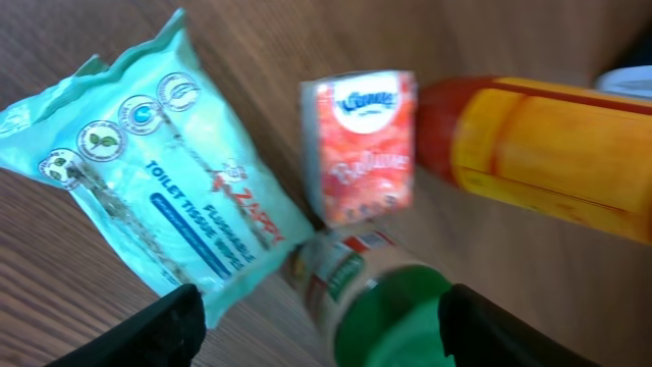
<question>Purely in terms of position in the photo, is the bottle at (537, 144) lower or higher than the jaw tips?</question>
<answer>Higher.</answer>
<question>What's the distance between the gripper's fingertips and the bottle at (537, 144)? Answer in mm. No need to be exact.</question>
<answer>100 mm.</answer>
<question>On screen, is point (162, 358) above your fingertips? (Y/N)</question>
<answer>N.</answer>
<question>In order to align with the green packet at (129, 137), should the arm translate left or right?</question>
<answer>Left.</answer>
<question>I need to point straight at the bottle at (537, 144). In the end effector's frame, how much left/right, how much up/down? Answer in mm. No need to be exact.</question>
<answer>81 mm to the right; 31 mm up.</answer>
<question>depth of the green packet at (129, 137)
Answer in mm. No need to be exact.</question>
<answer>108 mm.</answer>
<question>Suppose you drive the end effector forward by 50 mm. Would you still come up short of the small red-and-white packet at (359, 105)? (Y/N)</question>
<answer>Y.</answer>
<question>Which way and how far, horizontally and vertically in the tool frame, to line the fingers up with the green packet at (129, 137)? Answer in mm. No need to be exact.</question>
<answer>64 mm to the left; 38 mm up.</answer>
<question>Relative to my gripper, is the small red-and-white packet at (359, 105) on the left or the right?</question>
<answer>Right.</answer>
